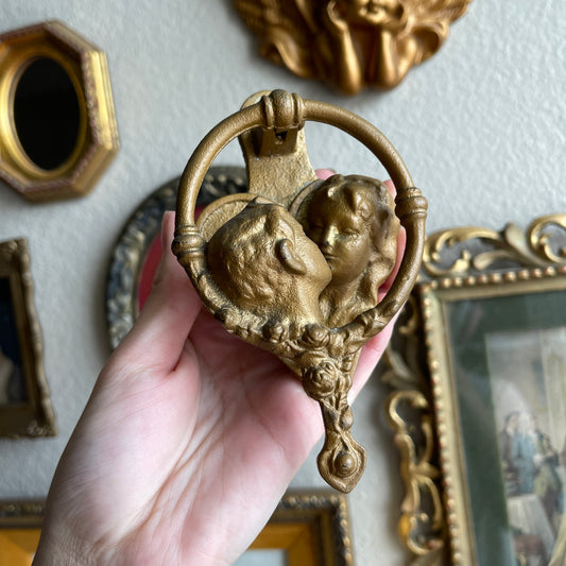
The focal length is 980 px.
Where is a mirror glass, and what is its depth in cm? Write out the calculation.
Location: (47, 114)
Endpoints: (43, 57), (50, 170)
Size in the image = sqrt((50 - 43)**2 + (170 - 57)**2) = 113 px
Actual size ~ 9.0 cm
Distance from the camera = focal length * actual size / size in the image = 980 * 9.0 / 113 = 78.1 cm
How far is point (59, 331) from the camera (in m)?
0.809
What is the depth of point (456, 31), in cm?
70.0
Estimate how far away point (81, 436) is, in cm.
55.9
